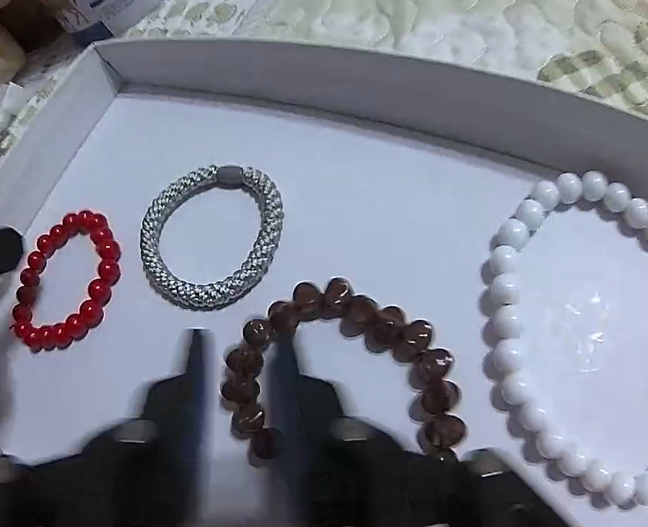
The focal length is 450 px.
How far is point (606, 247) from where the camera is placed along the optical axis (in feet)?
0.406

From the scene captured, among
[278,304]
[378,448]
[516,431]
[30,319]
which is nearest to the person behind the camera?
[378,448]

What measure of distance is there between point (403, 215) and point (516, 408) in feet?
0.236

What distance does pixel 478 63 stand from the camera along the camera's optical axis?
167mm

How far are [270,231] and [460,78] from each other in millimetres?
83

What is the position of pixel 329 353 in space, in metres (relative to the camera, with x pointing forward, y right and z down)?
(0.136, 0.002, 0.028)

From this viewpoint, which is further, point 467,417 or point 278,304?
point 278,304

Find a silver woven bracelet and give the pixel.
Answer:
[214, 237]

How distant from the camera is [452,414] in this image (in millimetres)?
119

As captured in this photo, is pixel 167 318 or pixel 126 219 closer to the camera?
pixel 167 318

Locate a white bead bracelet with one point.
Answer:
(602,334)

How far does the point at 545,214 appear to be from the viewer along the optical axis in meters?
0.133

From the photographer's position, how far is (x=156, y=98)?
211 millimetres

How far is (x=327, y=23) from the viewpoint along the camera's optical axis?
0.200 meters

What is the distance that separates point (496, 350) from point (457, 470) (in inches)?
1.89

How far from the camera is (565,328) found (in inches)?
4.70

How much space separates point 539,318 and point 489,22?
5.29 inches

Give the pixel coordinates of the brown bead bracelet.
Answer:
[343, 362]

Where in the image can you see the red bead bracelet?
(69,279)

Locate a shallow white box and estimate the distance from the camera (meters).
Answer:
[372,74], 0.147 meters

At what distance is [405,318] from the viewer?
0.424 ft

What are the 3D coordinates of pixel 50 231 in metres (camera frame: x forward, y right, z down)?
(0.184, -0.130, -0.014)
